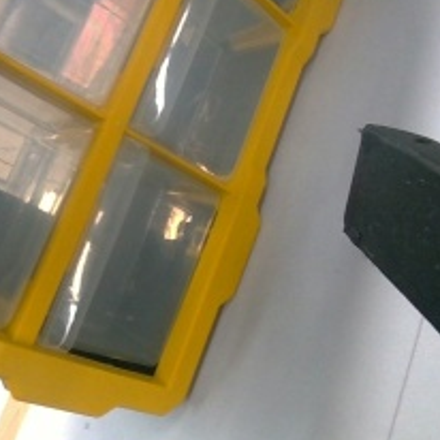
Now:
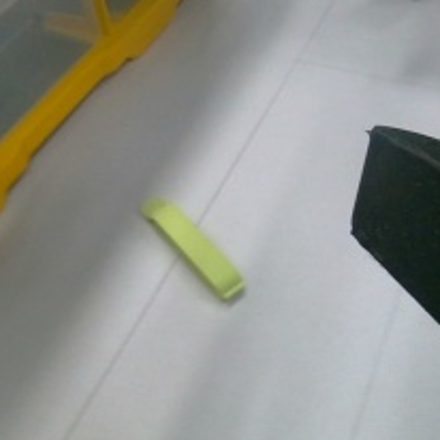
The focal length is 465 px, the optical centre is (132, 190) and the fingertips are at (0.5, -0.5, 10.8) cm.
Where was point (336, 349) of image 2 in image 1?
out of view
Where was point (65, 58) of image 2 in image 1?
[262, 68]
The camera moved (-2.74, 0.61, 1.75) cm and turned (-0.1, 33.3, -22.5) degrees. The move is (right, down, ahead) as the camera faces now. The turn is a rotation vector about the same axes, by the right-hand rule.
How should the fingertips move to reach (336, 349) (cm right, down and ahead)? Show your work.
In image 1: out of view, so can't triangulate
Depth by eye: about 18.6 cm
Right of the camera = (x - centre x) * depth / focal length = (336 - 132) * 18.6 / 465 = 8.2 cm
Down from the camera = (y - centre y) * depth / focal length = (349 - 190) * 18.6 / 465 = 6.4 cm
From the fingertips = (right, down, depth) - fingertips = (8.2, 6.4, 18.6) - (0.5, -0.5, 10.8) = (7.7, 6.9, 7.8) cm
Between the fingers? no
